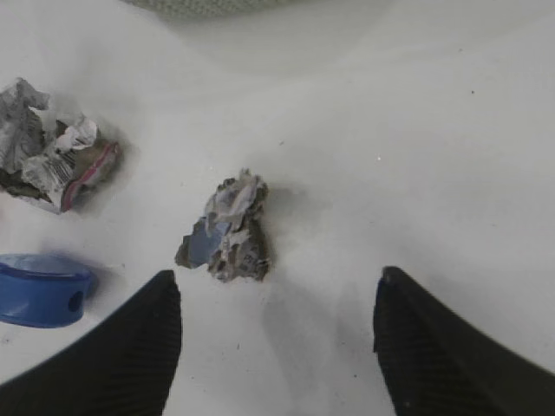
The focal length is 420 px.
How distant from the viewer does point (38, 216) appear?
7.30 inches

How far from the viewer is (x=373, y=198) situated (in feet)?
0.51

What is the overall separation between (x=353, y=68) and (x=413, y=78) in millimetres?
22

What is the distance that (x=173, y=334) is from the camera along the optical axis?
0.363 feet

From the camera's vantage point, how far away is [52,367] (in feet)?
0.24

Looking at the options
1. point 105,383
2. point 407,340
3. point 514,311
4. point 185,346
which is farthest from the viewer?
point 185,346

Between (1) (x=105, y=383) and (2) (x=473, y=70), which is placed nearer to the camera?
(1) (x=105, y=383)

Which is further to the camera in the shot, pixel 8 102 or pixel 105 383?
pixel 8 102

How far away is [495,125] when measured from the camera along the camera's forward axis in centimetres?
14.8

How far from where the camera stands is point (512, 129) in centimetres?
14.6

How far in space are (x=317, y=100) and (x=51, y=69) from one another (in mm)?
121

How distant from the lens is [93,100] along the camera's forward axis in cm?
18.5

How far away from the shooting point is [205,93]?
174 mm

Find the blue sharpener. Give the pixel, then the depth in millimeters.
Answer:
(39, 289), 147 millimeters

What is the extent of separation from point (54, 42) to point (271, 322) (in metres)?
0.16

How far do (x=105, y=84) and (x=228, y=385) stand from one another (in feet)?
0.44

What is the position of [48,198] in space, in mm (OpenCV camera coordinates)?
(-89, 2, 165)

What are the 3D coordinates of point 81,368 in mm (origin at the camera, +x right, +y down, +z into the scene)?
(-33, 30, 72)
